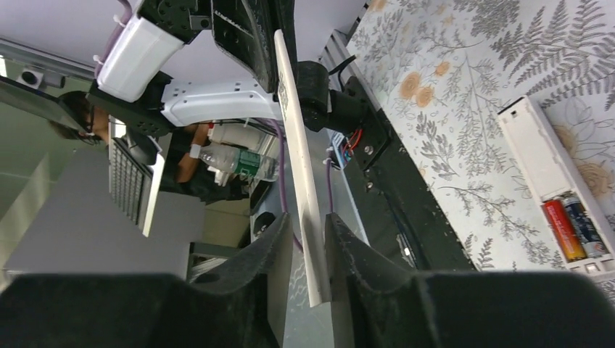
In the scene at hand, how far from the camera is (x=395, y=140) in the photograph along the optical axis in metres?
0.44

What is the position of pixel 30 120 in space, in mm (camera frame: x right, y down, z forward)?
(-2193, -446, 2431)

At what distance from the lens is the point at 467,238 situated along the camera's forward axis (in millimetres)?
310

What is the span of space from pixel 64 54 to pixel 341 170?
657 millimetres

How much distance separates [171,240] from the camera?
7.280 ft

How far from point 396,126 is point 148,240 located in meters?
2.16

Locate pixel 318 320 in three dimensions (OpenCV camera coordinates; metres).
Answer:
(0.013, 0.237, 0.517)

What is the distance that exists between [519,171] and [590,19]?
134mm

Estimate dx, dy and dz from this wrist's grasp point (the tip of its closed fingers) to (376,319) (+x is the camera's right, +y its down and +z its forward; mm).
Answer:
(11, 5, -99)

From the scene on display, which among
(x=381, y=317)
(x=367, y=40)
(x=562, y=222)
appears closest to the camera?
(x=381, y=317)

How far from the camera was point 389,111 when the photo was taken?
1.553ft

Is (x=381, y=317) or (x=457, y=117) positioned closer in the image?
(x=381, y=317)

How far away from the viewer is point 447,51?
1.284ft

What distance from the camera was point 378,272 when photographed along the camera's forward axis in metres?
0.07

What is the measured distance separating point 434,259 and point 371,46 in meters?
0.40

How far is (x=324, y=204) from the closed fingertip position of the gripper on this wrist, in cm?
42.9

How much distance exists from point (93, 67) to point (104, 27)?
102 millimetres

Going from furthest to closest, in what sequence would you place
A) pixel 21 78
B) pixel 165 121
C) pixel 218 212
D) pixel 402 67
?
pixel 218 212 > pixel 21 78 > pixel 165 121 > pixel 402 67

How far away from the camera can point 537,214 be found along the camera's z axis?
259 mm

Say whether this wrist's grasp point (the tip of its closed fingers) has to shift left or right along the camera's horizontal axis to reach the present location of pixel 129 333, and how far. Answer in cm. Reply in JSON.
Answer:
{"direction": "left", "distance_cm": 1.7}

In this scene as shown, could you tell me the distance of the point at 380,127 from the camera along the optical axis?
0.47 metres

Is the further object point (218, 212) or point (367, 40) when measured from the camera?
point (218, 212)

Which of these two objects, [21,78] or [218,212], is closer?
[21,78]

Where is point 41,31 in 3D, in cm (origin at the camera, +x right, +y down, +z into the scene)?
(-55.6, -30.2, 64.3)

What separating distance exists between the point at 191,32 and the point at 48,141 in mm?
3010

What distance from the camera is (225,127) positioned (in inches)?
38.29

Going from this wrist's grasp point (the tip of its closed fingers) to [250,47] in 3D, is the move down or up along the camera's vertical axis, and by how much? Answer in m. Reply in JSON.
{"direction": "up", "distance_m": 0.106}
